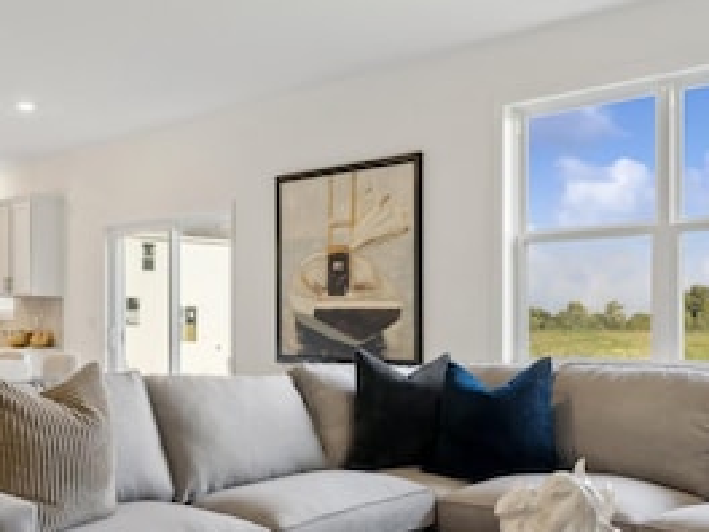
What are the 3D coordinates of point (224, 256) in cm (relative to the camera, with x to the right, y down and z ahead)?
(-97, -6, 686)

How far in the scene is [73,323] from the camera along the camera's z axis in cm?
798

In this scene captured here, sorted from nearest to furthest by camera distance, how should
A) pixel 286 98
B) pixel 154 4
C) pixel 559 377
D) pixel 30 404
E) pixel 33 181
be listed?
pixel 30 404 < pixel 559 377 < pixel 154 4 < pixel 286 98 < pixel 33 181

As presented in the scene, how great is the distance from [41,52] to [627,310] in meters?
3.41

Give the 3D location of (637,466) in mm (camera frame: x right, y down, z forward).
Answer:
(1032, 734, 3384)

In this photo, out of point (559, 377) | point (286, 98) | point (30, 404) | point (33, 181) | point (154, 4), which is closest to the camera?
point (30, 404)

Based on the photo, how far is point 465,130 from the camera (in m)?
5.07

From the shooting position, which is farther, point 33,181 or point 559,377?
point 33,181

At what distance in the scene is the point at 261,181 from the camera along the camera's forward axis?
618 centimetres

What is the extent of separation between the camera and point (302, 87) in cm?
591

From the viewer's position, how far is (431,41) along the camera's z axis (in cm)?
499

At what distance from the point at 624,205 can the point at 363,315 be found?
1.64 meters

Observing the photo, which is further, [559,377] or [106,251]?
[106,251]

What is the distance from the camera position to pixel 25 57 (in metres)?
5.26

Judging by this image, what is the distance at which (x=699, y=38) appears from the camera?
14.0 ft

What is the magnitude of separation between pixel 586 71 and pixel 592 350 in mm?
1360

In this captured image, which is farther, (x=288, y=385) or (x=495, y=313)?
(x=495, y=313)

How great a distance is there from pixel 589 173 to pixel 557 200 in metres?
0.21

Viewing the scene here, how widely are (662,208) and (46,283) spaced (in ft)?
18.0

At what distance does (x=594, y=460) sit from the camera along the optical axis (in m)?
3.54

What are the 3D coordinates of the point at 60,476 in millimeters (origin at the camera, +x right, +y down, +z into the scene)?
(-806, 578, 2479)

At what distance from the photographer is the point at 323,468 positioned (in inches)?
144

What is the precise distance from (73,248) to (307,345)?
3.11 m
